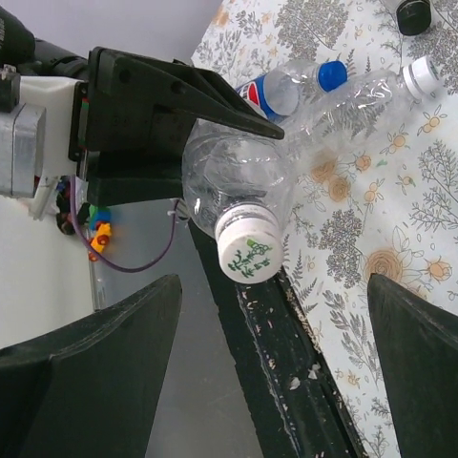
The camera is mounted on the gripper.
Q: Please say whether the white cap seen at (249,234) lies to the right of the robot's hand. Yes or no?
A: no
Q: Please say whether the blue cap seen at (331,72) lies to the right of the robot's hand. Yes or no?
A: yes
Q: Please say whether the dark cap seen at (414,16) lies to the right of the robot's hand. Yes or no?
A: yes
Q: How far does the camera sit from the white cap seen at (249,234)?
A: 16.1cm
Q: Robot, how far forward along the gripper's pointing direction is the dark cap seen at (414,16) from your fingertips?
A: 29.0cm
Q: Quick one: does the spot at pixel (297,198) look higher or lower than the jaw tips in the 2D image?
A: higher
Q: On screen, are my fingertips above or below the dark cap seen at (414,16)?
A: below
